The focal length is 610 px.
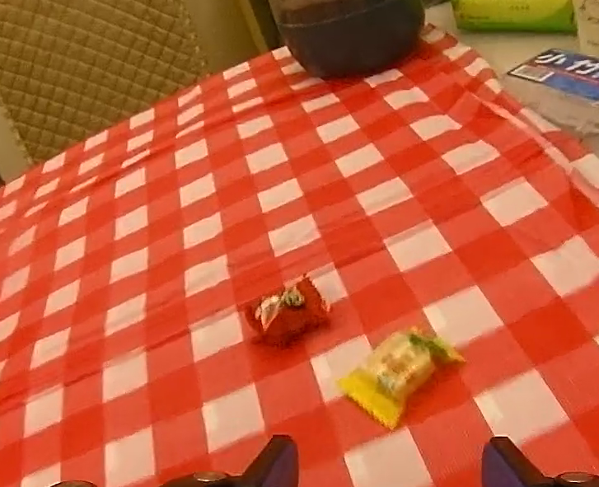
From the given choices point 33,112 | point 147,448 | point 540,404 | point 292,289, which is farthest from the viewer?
point 33,112

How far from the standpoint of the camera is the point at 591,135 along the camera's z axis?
1.101 feet

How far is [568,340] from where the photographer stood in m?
0.231

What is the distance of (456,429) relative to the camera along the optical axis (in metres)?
0.220

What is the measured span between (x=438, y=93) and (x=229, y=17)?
1042 mm

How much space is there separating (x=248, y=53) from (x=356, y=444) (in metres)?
1.278

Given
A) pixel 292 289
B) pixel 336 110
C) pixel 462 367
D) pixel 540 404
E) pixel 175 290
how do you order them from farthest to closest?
pixel 336 110, pixel 175 290, pixel 292 289, pixel 462 367, pixel 540 404

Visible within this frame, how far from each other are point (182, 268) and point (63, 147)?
0.959 metres

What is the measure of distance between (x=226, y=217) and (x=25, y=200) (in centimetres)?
30.7

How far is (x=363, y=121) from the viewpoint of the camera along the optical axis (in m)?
0.440

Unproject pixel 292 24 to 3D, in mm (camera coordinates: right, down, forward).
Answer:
(-10, -187, 503)

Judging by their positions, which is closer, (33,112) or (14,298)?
(14,298)

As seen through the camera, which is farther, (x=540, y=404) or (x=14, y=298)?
(x=14, y=298)

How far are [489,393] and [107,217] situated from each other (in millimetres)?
342

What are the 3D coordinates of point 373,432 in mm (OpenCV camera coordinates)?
(28, 74, 234)

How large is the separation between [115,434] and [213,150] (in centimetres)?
26.4

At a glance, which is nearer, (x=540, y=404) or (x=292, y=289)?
(x=540, y=404)

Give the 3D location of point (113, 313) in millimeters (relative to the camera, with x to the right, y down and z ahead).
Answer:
(-115, 41, 366)

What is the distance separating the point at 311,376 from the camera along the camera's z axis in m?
0.269

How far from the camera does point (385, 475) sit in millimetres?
217

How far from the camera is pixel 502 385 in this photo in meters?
0.228

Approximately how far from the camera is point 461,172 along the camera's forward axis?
34.1cm

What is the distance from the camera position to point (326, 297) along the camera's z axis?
30.4 cm
